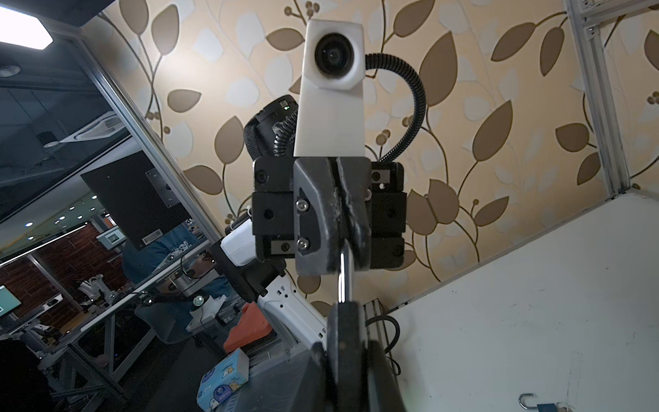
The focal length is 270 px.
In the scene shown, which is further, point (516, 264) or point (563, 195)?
point (563, 195)

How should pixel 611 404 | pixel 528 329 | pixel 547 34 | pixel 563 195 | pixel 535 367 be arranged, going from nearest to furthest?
pixel 611 404, pixel 535 367, pixel 528 329, pixel 547 34, pixel 563 195

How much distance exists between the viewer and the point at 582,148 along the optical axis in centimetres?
68.1

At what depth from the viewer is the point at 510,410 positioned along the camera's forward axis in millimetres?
431

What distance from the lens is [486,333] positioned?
558 mm

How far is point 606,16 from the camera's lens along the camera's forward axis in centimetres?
52.4

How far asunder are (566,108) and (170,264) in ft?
3.794

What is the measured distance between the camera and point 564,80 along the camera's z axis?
2.079 ft

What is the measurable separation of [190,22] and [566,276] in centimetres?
98.8

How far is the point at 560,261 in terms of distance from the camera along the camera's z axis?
0.595m

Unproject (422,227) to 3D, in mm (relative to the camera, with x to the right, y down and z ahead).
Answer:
(268, 58, 761)

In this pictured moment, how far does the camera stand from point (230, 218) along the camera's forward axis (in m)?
0.775

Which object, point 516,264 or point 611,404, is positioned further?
point 516,264

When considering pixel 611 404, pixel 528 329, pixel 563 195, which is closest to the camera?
pixel 611 404

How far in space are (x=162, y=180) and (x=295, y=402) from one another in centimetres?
93.0

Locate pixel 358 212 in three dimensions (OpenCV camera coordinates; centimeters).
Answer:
(1.3, 0.3, 11.2)

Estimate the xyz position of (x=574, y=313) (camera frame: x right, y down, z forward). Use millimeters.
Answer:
(470, 192, 491)

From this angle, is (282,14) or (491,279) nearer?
(282,14)

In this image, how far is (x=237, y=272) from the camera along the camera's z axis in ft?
1.602

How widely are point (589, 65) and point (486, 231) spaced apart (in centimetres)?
44.6

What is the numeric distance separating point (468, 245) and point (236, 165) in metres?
0.680

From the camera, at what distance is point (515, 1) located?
0.589m

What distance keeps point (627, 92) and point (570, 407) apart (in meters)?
0.644
